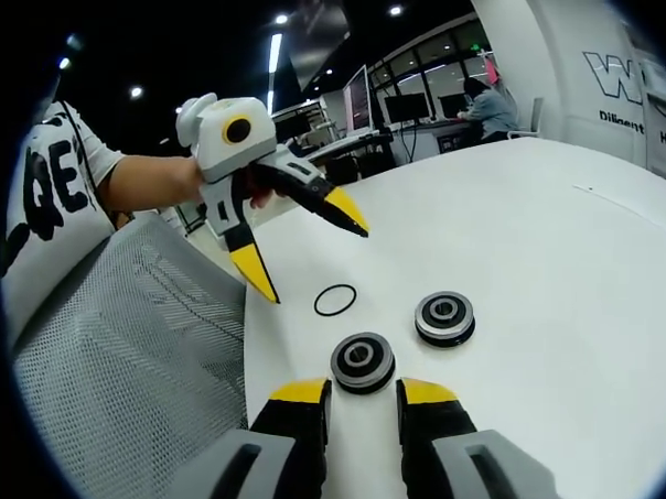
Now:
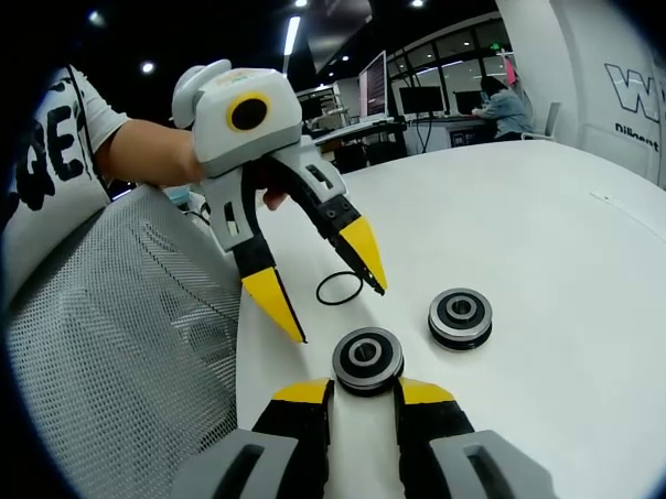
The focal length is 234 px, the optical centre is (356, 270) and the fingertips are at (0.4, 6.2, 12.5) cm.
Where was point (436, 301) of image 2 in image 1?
[420, 304]
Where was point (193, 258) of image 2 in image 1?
[197, 280]
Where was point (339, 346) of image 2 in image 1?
[336, 350]
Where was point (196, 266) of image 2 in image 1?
[201, 288]
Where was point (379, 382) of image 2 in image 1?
[372, 380]
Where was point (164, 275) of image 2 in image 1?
[171, 298]
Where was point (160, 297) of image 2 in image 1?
[169, 318]
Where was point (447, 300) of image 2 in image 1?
[430, 303]
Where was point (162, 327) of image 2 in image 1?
[174, 345]
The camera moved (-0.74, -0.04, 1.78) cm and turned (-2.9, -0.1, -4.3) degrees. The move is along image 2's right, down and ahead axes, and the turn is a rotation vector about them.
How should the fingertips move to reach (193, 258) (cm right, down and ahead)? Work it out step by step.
Same point in image 1: (197, 280)
Lens distortion: too large to triangulate
Depth ≈ 22.6 cm
Right of the camera ≈ -19.3 cm
Down from the camera ≈ -1.4 cm
From the fingertips = (right, down, depth) - fingertips = (-19.3, -1.4, 22.6) - (0.4, 6.2, 12.5) = (-19.7, -7.6, 10.1) cm
Would closing now pinch that exact spot? no
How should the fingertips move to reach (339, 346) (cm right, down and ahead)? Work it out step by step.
Same point in image 1: (336, 350)
Lens distortion: too large to triangulate
Depth ≈ 13.8 cm
Right of the camera ≈ -1.1 cm
Down from the camera ≈ 4.7 cm
From the fingertips = (right, down, depth) - fingertips = (-1.1, 4.7, 13.8) - (0.4, 6.2, 12.5) = (-1.5, -1.5, 1.3) cm
Would closing now pinch that exact spot? maybe
